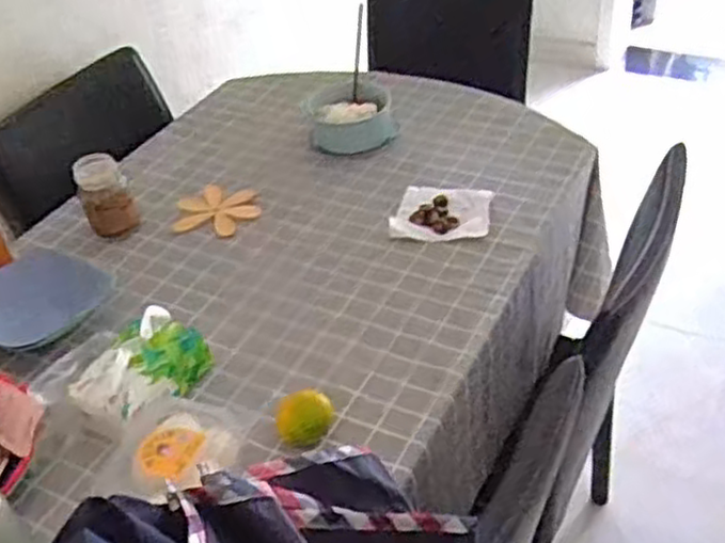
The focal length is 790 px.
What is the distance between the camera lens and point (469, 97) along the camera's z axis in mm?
1633

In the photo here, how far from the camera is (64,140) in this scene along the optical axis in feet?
4.806

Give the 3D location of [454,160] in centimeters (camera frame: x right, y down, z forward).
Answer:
(17.1, -20.6, 146.5)

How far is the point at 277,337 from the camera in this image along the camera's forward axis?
1.139m

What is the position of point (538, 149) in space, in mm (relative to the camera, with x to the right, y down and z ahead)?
(333, -230, 1486)

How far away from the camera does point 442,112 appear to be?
1591mm

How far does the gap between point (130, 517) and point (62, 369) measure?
77.4 cm

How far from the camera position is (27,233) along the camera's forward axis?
1422mm

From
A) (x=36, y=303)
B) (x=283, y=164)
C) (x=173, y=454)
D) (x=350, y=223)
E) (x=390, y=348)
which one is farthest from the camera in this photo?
(x=283, y=164)

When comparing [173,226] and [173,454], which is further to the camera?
[173,226]

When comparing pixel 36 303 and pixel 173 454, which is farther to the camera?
pixel 36 303

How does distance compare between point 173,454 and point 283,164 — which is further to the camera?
point 283,164

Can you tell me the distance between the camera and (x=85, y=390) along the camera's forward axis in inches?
39.72

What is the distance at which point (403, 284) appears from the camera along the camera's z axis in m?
1.187

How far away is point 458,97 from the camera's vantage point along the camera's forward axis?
162.7 centimetres

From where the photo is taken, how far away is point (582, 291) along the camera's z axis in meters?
1.544

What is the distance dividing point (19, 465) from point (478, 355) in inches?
22.80

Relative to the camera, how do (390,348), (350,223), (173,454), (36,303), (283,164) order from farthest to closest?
1. (283,164)
2. (350,223)
3. (36,303)
4. (390,348)
5. (173,454)

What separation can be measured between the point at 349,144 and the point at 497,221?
1.204 ft

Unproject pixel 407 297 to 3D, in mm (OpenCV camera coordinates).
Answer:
(65, 37, 1147)

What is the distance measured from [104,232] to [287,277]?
347mm

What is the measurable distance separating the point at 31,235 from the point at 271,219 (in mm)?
420

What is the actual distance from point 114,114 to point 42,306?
482 millimetres
